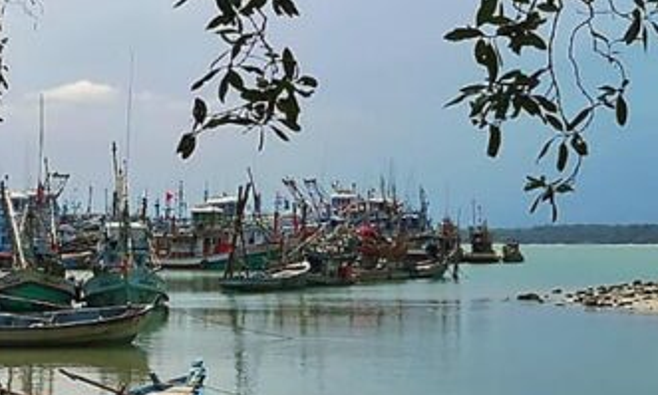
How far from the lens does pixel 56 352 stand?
102 ft

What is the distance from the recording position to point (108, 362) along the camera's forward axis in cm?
2962

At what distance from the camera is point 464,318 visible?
158 ft

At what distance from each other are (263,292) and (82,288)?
22.6 m

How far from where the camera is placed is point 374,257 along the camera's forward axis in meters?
73.3

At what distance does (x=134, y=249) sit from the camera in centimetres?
4928

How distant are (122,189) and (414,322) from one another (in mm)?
11795

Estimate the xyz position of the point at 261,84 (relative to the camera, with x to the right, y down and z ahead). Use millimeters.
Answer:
(-220, -363, 4032)

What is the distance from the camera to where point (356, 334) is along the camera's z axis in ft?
133

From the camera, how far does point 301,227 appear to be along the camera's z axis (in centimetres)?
7984

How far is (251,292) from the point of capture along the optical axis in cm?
5950

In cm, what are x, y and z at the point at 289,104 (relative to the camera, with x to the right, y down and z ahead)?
(-13, -30, 404)

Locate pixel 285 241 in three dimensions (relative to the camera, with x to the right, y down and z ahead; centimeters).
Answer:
(-267, 265, 7522)

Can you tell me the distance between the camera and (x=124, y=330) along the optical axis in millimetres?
32250

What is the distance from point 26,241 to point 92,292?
1935 centimetres
